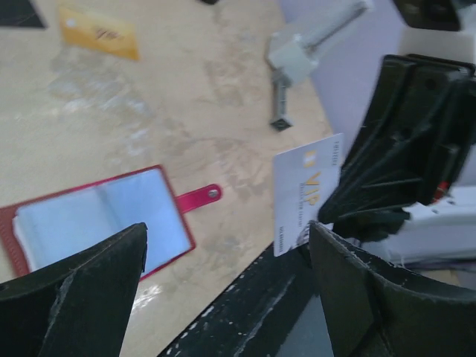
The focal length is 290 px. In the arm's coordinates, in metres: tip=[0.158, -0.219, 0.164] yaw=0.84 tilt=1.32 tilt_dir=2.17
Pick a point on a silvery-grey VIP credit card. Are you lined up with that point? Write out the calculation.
Silvery-grey VIP credit card: pixel (306, 171)
Going straight down, the gripper lands at: (102, 257)
Gap right in the image ≈ 0.053 m
Gap up in the image ≈ 0.043 m
Image right, in the arm's axes = (cos(yaw), sin(yaw)) = (cos(0.84), sin(0.84)) = (0.667, 0.745)
Image up, in the arm's axes = (-sin(yaw), cos(yaw)) = (-0.745, 0.667)
Move = gap right · image right + gap up · image up = 0.053 · (0.667, 0.745) + 0.043 · (-0.745, 0.667) = (0.003, 0.068) m
New position = tip + move = (0.158, -0.219) + (0.003, 0.068) = (0.161, -0.151) m
Distance to move = √(0.003² + 0.068²) = 0.068 m
Lined up (within 0.02 m)? 0.068 ≥ 0.02, so no
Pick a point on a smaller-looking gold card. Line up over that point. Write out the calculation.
Smaller-looking gold card: pixel (86, 29)
Going straight down, the gripper lands at: (102, 257)
Gap right in the image ≈ -0.059 m
Gap up in the image ≈ 0.236 m
Image right, in the arm's axes = (cos(yaw), sin(yaw)) = (cos(0.84), sin(0.84)) = (0.667, 0.745)
Image up, in the arm's axes = (-sin(yaw), cos(yaw)) = (-0.745, 0.667)
Move = gap right · image right + gap up · image up = -0.059 · (0.667, 0.745) + 0.236 · (-0.745, 0.667) = (-0.215, 0.113) m
New position = tip + move = (0.158, -0.219) + (-0.215, 0.113) = (-0.057, -0.106) m
Distance to move = √((-0.215)² + 0.113²) = 0.243 m
Lined up before the move (within 0.02 m)? 0.243 ≥ 0.02, so no
